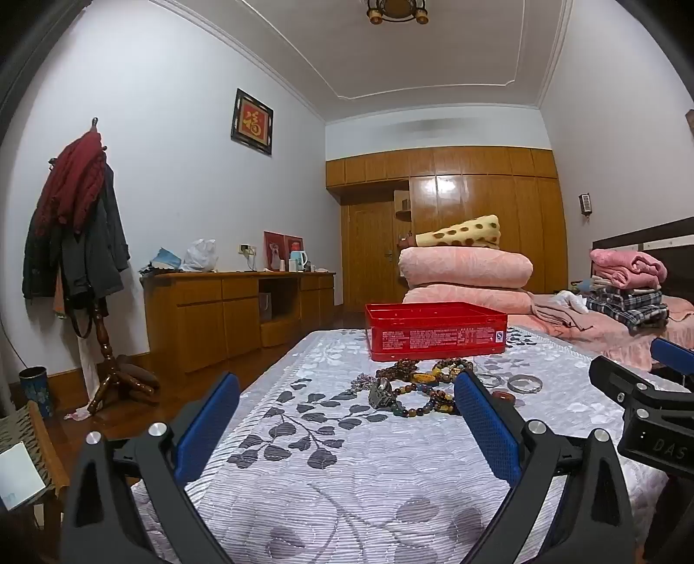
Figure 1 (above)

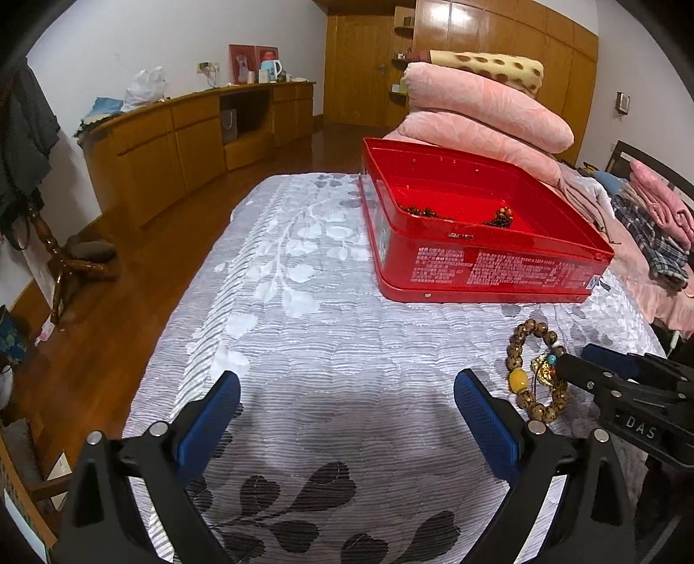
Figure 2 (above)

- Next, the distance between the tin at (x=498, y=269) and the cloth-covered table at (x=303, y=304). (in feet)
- about 0.5 feet
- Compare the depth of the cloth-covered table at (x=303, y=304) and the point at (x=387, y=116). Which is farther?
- the point at (x=387, y=116)
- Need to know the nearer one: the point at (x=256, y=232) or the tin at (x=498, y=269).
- the tin at (x=498, y=269)
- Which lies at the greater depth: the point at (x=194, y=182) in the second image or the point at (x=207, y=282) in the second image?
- the point at (x=194, y=182) in the second image
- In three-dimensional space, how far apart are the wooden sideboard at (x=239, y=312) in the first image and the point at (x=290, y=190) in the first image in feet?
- about 6.4 feet
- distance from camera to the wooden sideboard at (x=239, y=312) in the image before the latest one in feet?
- about 5.8 feet
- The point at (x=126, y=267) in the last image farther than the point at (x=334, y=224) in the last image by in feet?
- about 2.2 feet
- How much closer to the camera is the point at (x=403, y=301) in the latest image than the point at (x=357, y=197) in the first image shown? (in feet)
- 13.3 feet
